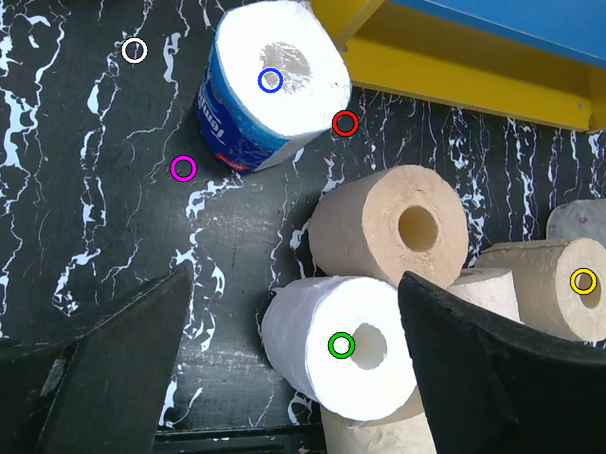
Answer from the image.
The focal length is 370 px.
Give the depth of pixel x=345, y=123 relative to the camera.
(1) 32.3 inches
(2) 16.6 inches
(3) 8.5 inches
2
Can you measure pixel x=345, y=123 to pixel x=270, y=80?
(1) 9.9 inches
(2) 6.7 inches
2
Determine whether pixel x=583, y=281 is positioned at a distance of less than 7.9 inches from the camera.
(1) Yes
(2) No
2
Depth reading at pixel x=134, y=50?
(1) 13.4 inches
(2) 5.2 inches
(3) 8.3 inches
1
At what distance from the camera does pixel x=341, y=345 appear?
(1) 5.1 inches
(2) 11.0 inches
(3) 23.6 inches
2
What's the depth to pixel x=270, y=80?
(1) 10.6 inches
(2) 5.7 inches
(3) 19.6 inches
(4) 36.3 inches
1
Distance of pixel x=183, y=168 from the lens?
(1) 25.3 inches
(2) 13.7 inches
2
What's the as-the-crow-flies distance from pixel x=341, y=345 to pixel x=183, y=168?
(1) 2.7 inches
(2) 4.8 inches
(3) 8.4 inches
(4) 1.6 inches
3
